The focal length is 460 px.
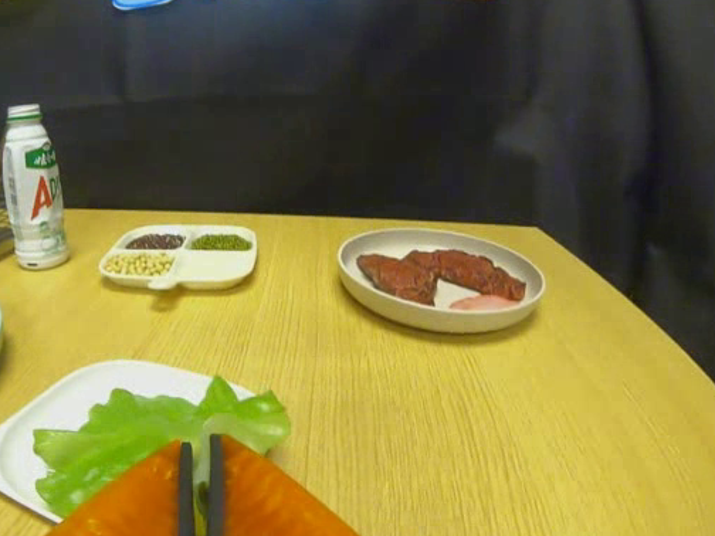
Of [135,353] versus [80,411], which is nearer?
[80,411]

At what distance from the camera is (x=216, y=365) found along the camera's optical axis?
0.306 metres

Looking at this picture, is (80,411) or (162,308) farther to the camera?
(162,308)

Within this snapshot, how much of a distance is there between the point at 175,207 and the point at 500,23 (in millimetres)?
638

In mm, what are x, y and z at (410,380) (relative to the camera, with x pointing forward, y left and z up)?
(310, -40, -86)

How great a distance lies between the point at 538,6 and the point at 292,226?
1.957 feet

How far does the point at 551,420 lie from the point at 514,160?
1.849 ft

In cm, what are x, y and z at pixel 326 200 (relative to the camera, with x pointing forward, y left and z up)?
(71.7, 4.5, 11.9)

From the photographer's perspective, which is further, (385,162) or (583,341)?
(385,162)

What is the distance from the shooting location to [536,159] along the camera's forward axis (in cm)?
72.3

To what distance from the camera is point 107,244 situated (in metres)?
0.524

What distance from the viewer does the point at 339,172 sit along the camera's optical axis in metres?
0.700

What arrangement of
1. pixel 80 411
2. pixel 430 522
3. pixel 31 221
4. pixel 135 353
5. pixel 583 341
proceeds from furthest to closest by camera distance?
1. pixel 31 221
2. pixel 583 341
3. pixel 135 353
4. pixel 80 411
5. pixel 430 522

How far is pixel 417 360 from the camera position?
33.7cm

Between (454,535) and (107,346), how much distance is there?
281 millimetres

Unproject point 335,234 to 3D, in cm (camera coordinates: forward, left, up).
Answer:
(61.8, 2.8, 5.0)

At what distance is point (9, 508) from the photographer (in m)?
0.145

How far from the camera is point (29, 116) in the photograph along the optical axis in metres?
0.371

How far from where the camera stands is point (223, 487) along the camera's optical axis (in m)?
0.109

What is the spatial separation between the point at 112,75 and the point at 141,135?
0.405ft

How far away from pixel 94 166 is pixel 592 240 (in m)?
0.855

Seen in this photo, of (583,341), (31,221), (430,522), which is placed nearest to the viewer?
(430,522)

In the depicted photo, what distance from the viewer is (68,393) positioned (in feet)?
0.766
